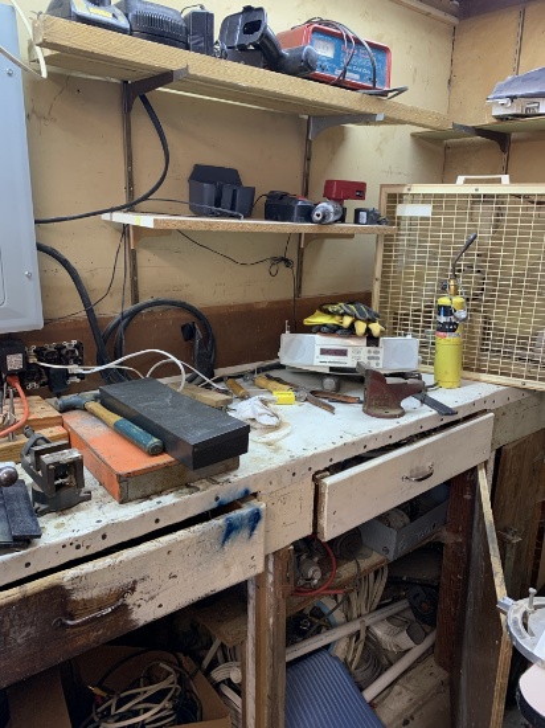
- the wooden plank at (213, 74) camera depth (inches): 94
